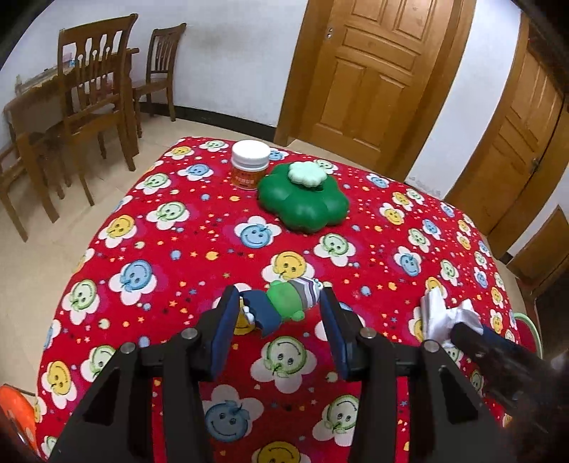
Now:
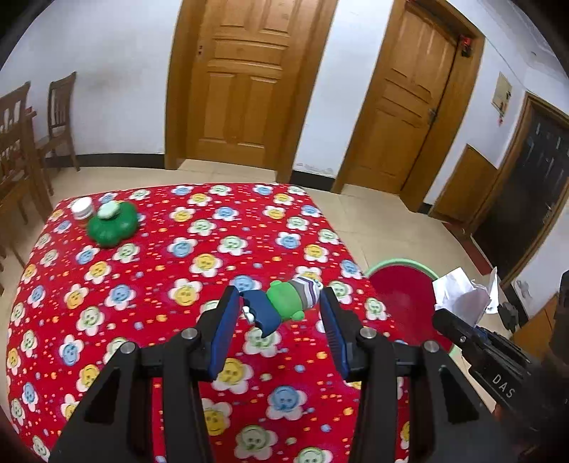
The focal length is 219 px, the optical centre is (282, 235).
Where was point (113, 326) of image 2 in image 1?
[332, 377]
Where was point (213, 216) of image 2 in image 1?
[422, 228]
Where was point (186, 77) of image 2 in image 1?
[313, 56]
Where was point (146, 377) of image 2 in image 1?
on the gripper
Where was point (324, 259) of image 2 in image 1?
[501, 305]
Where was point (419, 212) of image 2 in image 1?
[500, 260]
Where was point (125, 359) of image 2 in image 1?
on the gripper
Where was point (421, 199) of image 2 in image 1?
[506, 248]
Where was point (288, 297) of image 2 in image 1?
moved
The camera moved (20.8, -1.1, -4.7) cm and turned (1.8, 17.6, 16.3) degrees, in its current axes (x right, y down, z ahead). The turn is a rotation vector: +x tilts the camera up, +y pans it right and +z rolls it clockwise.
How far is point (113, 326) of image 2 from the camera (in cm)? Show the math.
Match in image 1: (332, 377)
Lens distortion: too large to triangulate
Depth by eye ≈ 17.3 cm
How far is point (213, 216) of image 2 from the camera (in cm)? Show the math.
Match in image 1: (422, 228)
Lens distortion: too large to triangulate
Depth by eye ≈ 34.5 cm
